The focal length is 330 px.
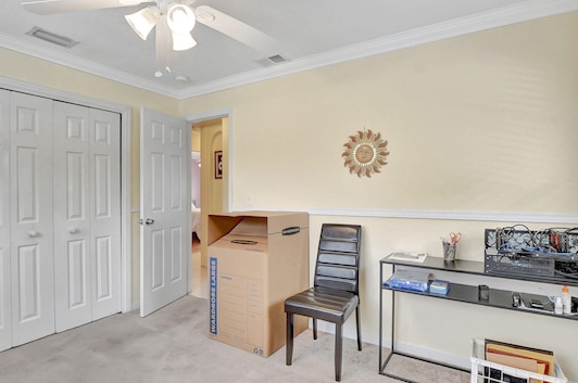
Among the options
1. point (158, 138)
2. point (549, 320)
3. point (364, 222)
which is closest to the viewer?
point (549, 320)

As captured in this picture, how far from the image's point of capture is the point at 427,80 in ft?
8.29

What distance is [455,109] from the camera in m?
2.43

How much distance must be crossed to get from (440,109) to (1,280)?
11.9ft

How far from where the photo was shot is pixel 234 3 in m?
2.15

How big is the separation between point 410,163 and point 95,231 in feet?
9.73

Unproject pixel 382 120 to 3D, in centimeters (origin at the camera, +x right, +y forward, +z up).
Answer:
(77, 271, 58)

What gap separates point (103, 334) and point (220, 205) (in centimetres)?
266

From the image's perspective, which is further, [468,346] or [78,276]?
[78,276]

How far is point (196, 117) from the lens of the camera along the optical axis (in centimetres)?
387

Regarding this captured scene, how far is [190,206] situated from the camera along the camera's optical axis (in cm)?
398

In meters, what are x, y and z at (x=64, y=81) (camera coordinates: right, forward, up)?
(-2.02, 2.97, 0.99)

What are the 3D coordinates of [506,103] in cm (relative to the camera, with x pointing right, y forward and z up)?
(148, 227, 60)

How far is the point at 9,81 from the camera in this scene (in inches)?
103

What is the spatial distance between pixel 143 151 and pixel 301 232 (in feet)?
5.75

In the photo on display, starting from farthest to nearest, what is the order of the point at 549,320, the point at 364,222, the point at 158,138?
the point at 158,138 → the point at 364,222 → the point at 549,320

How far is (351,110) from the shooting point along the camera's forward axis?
112 inches

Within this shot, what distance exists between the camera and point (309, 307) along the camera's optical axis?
2321 mm

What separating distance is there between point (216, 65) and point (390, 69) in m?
1.62

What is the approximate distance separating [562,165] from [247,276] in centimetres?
228

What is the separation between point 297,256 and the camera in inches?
114

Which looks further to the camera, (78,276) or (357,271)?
(78,276)
